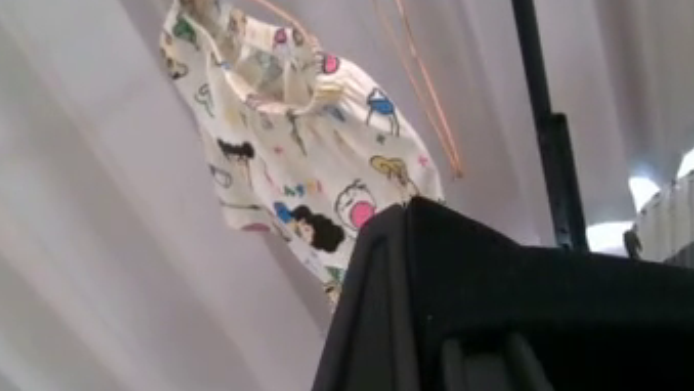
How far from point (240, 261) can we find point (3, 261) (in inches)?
14.54

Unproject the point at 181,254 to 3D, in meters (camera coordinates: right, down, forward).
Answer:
(-0.276, 0.101, 1.096)

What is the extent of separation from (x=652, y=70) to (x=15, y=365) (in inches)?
55.25

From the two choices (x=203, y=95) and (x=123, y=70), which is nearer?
(x=203, y=95)

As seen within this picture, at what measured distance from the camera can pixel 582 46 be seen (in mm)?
1355

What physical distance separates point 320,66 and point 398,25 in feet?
2.39

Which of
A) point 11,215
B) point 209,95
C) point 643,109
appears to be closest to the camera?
point 209,95

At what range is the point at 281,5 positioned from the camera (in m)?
1.03

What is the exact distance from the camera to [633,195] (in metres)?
1.61

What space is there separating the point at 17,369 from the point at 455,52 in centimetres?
91.3

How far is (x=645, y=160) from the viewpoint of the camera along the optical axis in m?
1.59

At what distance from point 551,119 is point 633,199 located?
1.00m

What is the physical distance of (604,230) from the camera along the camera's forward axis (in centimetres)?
155.6

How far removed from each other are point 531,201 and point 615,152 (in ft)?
0.86

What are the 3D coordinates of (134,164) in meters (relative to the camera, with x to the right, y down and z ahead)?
(-0.323, -0.044, 1.010)

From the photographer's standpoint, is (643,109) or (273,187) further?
(643,109)

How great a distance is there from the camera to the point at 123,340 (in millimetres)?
1105

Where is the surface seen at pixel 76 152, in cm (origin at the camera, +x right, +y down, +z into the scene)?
(-39.2, -6.0, 96.6)

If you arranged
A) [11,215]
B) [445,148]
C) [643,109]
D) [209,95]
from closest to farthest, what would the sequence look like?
[209,95]
[11,215]
[445,148]
[643,109]

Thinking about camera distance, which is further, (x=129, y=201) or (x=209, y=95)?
(x=129, y=201)

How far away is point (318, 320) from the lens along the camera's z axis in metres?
1.25

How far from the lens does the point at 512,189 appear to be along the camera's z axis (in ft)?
4.52

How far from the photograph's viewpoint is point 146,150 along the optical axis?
101.2cm
